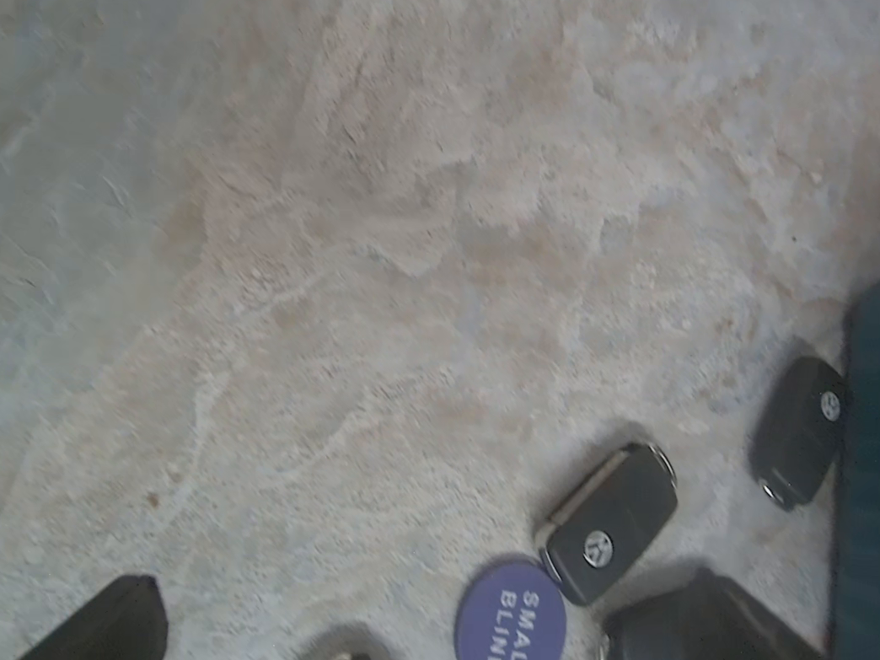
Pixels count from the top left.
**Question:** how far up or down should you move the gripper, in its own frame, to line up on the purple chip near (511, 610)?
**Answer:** Down: 11.9cm.

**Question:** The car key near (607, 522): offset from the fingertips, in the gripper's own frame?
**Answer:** Right: 7.1cm / down: 9.4cm / forward: 9.5cm.

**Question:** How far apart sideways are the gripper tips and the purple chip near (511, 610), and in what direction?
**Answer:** Right: 3.3cm.

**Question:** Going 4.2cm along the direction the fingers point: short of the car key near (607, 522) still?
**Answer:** Yes.

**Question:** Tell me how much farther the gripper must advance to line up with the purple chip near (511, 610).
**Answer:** 7.7cm.

